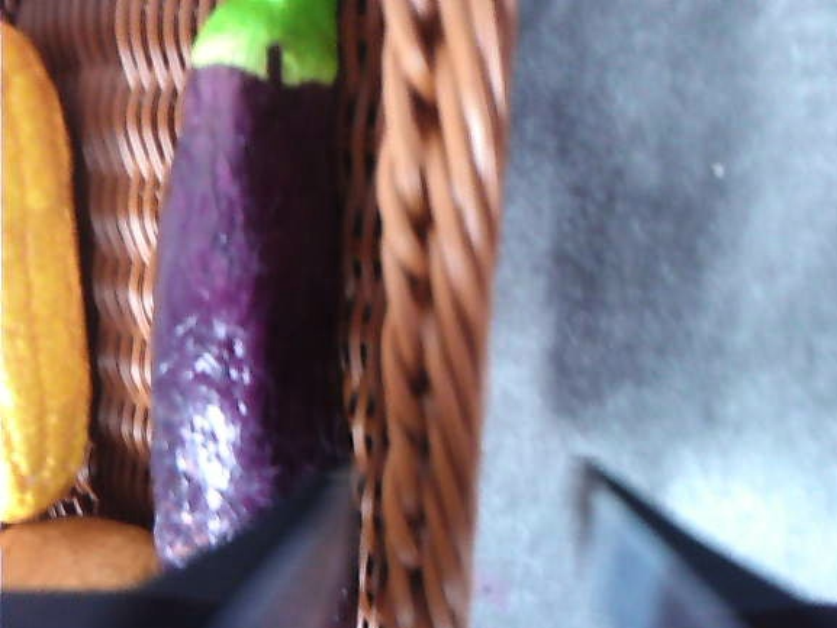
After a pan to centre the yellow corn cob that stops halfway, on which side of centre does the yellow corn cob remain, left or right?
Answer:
left
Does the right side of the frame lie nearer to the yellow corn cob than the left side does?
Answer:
no
